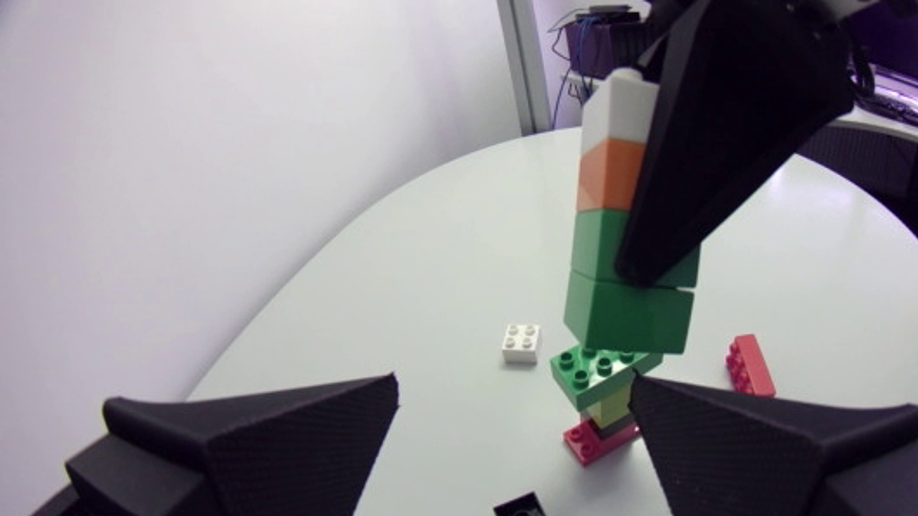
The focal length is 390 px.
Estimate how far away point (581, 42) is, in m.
1.074
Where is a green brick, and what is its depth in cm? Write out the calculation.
Pixel: (624, 317)
Edges: (620, 350), (632, 286)
Span in the image = √((632 − 620)² + (350 − 286)²) = 65 px
Actual span ≈ 1.8 cm
Depth = focal length × actual span ÷ span in the image = 390 × 1.8 ÷ 65 = 10.8 cm
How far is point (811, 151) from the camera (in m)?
1.012
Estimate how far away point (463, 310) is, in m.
0.430
